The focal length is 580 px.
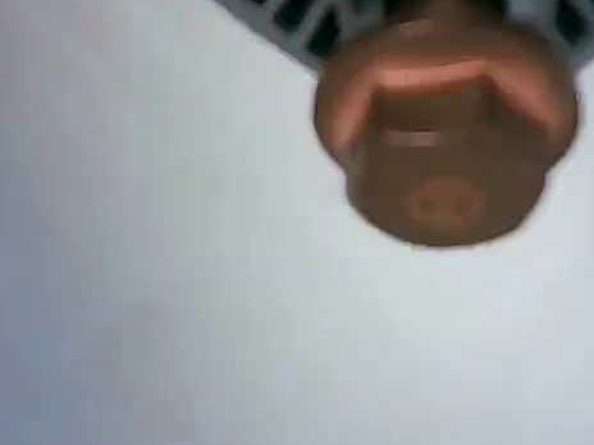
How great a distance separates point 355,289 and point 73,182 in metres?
0.149

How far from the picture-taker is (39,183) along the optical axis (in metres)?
0.289

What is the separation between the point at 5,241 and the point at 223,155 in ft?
0.393

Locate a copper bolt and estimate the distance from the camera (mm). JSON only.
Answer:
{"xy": [444, 127], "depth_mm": 65}

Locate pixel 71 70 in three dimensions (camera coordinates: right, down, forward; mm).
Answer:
(-110, -74, 281)

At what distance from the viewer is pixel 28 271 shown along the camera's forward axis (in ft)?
0.963

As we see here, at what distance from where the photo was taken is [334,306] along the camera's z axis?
284 mm

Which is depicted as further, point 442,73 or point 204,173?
point 204,173

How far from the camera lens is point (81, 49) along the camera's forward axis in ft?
0.917

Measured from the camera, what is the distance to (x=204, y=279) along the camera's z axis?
0.287 m

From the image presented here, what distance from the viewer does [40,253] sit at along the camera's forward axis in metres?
0.292

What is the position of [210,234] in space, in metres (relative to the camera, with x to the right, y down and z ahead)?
(-0.043, 0.006, 0.285)

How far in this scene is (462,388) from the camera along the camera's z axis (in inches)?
11.16

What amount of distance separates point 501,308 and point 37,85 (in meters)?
0.248

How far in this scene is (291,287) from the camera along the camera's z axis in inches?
11.21

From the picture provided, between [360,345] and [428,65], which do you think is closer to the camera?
[428,65]

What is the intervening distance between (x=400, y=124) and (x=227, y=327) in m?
0.236
